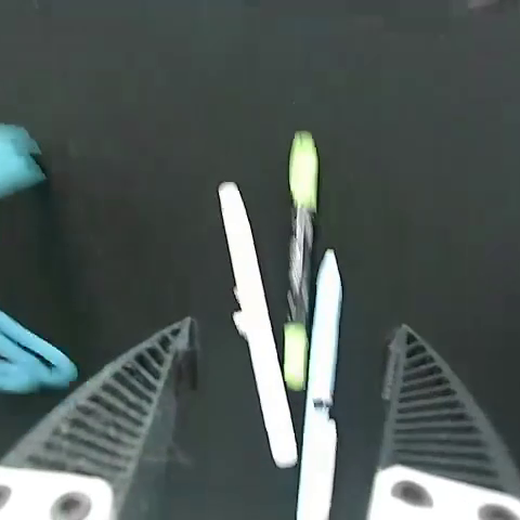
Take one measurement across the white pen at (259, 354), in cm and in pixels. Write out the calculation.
True size ≈ 14.7 cm
Opposite edges: (223, 183), (283, 467)
Size in pixels = √((283 − 223)² + (467 − 183)²) = 290 px
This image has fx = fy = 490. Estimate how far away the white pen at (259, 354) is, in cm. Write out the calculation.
Distance from the camera = focal length × true size / size in pixels = 490 × 14.7 / 290 = 24.8 cm
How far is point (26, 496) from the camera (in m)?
0.072
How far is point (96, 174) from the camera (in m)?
0.273
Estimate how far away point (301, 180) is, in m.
0.265
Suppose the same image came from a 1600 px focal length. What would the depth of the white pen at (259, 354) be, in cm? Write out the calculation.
Distance from the camera = focal length × true size / size in pixels = 1600 × 14.7 / 290 = 81.1 cm
